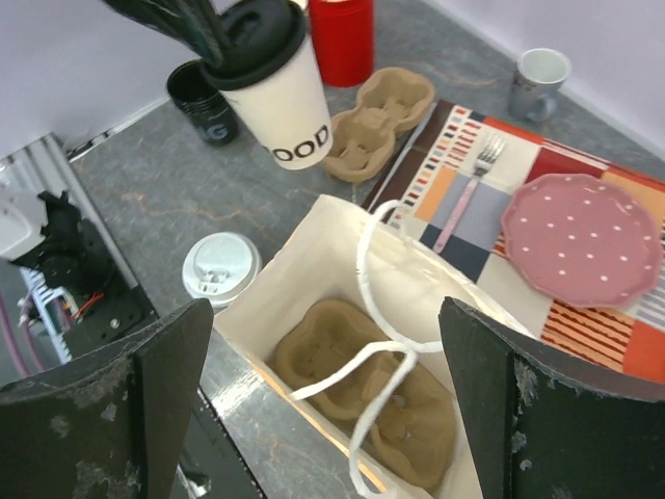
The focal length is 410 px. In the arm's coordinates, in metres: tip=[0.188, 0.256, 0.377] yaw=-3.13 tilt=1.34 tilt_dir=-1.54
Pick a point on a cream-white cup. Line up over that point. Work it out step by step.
Cream-white cup: pixel (287, 109)
Where the gripper would land: (350, 400)
Offset right in the image ≈ -0.038 m
Offset up in the image ≈ 0.197 m
Image right, in the arm's axes = (cos(yaw), sin(yaw)) = (cos(-3.13), sin(-3.13)) = (-1.000, -0.012)
Image up, in the arm's axes = (-sin(yaw), cos(yaw)) = (0.012, -1.000)
Move = offset right · image right + offset up · image up = -0.038 · (-1.000, -0.012) + 0.197 · (0.012, -1.000) = (0.040, -0.197) m
New position = tip + move = (0.188, 0.256) + (0.040, -0.197) = (0.228, 0.059) m
Distance to move = √(0.040² + (-0.197)²) = 0.201 m
Already lined up (within 0.02 m)? 0.201 ≥ 0.02, so no
